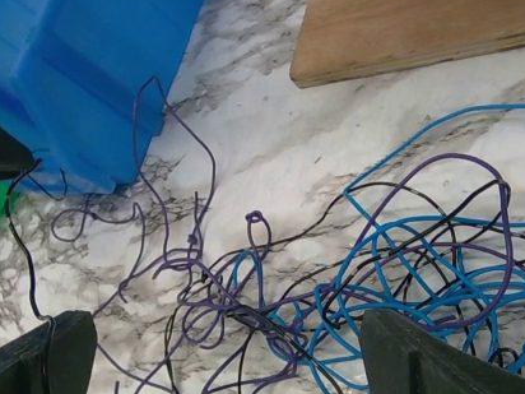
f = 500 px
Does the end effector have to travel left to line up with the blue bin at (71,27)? yes
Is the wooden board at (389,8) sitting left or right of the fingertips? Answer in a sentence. The lateral correction needed for the wooden board is to the right.
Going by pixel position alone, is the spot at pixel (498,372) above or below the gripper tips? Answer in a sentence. In the picture, the spot at pixel (498,372) is below the gripper tips.
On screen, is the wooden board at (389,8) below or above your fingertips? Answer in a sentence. In the image, the wooden board at (389,8) is above the fingertips.
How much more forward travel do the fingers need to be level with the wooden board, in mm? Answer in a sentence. Moving straight along its axis, the tool tip reaches the level of the wooden board after 198 millimetres.
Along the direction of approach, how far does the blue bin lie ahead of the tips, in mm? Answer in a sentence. For the fingertips to be even with the blue bin, the arm must advance 241 millimetres.
